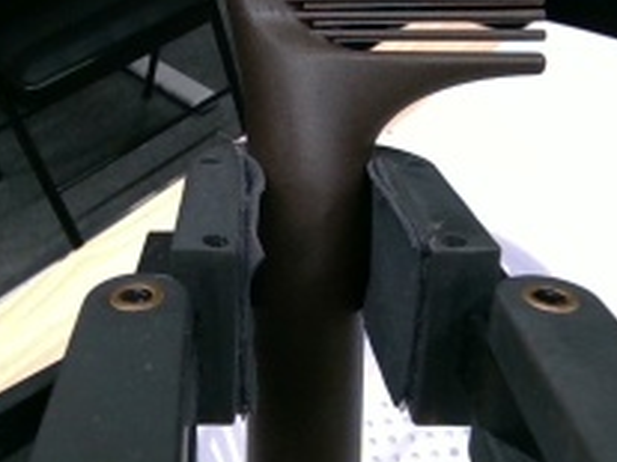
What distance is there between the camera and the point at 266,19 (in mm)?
100

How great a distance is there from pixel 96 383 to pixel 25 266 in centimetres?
134.0

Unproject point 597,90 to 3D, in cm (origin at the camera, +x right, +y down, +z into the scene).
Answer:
(19.7, -9.6, 45.2)

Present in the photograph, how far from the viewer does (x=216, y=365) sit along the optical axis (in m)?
0.082

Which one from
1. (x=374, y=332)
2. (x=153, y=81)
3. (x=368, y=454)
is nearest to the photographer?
(x=374, y=332)

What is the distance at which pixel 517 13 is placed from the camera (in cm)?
10.3

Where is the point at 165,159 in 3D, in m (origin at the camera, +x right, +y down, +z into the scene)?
(-0.329, -0.164, 1.460)

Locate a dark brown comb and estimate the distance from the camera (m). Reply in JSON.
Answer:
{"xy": [308, 126], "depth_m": 0.099}

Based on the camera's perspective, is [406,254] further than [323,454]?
No

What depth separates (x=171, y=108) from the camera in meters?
1.603

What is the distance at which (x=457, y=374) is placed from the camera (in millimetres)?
85

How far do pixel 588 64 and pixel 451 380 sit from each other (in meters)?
0.452

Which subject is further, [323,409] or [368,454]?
[368,454]

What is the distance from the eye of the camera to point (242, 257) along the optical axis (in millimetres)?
81

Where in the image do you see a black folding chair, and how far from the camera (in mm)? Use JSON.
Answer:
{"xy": [64, 7], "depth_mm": 1087}

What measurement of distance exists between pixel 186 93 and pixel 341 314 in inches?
62.15

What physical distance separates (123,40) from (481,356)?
1.067 meters

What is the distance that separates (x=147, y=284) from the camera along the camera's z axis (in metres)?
0.075

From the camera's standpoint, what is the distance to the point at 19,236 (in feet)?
4.384
